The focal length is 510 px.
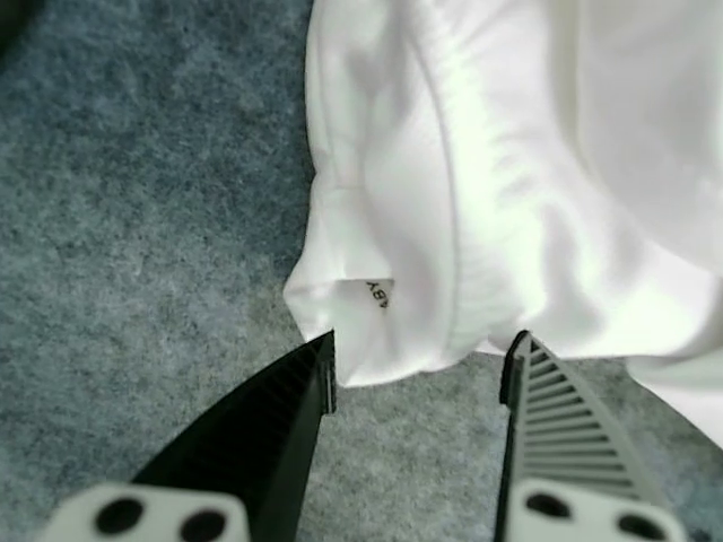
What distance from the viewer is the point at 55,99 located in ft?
0.39

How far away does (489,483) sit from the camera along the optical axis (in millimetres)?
171

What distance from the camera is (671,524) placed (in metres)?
0.07

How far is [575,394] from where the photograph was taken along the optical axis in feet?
0.33

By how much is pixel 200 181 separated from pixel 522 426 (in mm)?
91

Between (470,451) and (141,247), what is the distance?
0.12 m

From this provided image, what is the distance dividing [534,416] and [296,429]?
4.5 centimetres

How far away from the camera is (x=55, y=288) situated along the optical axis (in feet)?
0.46

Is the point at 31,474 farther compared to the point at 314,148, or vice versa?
the point at 31,474

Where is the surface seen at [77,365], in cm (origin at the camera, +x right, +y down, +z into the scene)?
(-8.0, 2.9, 15.1)

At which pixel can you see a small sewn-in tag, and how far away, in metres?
[379, 294], 0.132 metres

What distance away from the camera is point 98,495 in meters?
0.07

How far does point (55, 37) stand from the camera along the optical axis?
4.44 inches

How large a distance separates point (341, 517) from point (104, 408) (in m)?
0.09

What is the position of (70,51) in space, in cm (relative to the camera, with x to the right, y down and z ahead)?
(-6.3, -4.8, 11.4)

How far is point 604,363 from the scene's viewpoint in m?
0.15
